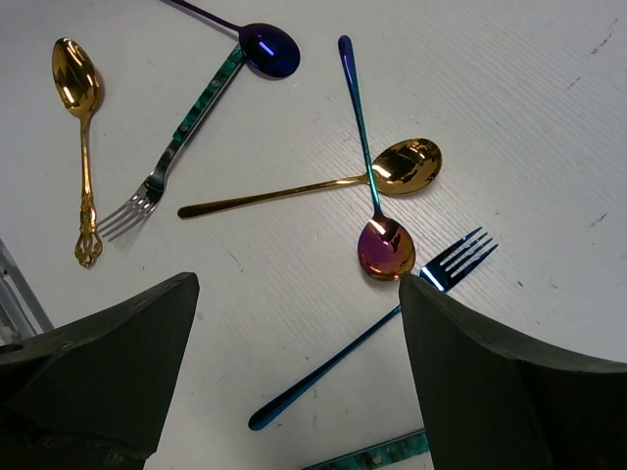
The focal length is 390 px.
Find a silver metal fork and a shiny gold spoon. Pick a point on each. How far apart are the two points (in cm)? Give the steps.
Silver metal fork: pixel (144, 200), depth ≈ 32.3 cm
Shiny gold spoon: pixel (76, 83), depth ≈ 33.6 cm
Gap in the image plane ≈ 12.5 cm
Depth gap = 33.6 − 32.3 = 1.3 cm
Total distance = √(gap in the image plane² + depth gap²) = √(12.5² + 1.3²) = 12.6 cm
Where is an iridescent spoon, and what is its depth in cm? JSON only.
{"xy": [386, 250], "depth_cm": 25.9}
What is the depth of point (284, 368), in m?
0.280
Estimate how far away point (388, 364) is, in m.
0.268
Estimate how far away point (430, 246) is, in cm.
27.8
